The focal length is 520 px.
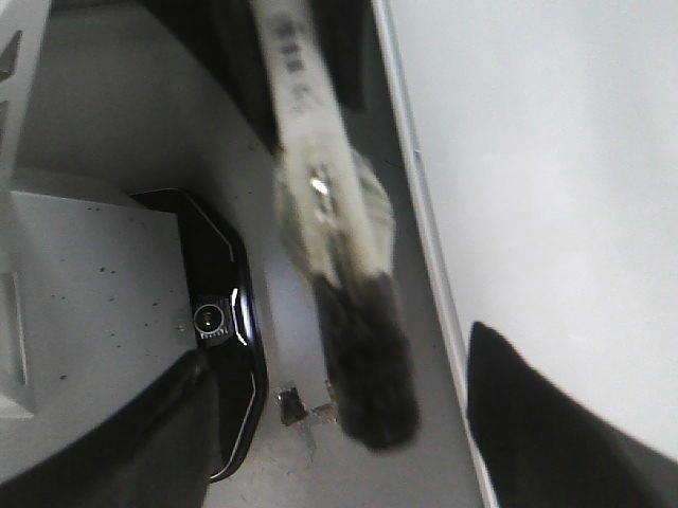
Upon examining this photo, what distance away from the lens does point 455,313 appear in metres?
0.40

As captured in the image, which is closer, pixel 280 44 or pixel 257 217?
pixel 280 44

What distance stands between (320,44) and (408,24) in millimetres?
327

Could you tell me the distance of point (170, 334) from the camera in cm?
77.5

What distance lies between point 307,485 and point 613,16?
968mm

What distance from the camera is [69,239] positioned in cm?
59.8

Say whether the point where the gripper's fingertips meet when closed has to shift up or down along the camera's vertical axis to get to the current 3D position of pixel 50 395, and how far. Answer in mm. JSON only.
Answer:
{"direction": "down", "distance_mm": 119}

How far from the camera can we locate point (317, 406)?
1054 mm

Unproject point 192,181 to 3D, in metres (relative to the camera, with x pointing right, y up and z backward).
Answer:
(-0.309, 0.130, -1.127)

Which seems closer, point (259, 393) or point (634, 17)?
point (634, 17)

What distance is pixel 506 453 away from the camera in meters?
0.09

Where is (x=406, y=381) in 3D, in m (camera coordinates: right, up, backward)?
(0.016, -0.032, -0.119)

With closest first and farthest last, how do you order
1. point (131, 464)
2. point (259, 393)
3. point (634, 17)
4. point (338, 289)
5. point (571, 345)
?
point (131, 464), point (338, 289), point (634, 17), point (571, 345), point (259, 393)

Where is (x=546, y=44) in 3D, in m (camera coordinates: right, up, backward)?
(0.130, 0.122, -0.327)

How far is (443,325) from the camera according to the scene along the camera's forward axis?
1.336ft

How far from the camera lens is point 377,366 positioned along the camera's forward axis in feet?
0.38

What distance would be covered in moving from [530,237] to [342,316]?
26.3 cm

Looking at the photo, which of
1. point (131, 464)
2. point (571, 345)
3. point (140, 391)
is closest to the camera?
point (131, 464)

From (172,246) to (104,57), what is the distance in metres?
0.56

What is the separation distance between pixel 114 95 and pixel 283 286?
553 mm

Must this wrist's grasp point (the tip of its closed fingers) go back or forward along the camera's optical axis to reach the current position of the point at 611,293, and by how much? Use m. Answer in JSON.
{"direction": "forward", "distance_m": 0.187}

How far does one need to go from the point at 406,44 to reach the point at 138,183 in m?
0.84

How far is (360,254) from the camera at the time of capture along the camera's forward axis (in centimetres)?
11.8

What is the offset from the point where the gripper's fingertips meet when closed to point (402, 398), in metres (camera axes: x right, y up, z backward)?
(0.012, -0.003, -0.001)

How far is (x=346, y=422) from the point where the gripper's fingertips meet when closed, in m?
0.01

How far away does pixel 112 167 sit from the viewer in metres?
1.11

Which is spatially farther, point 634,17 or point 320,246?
point 634,17
